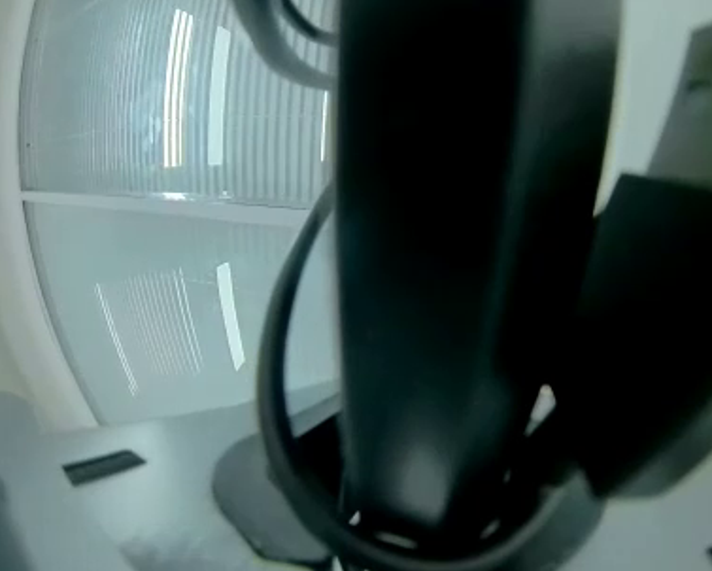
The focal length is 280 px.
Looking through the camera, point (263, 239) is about 525 mm away.
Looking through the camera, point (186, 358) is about 739 mm away.
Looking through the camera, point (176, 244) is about 594 mm away.
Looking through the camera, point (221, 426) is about 827 mm away.
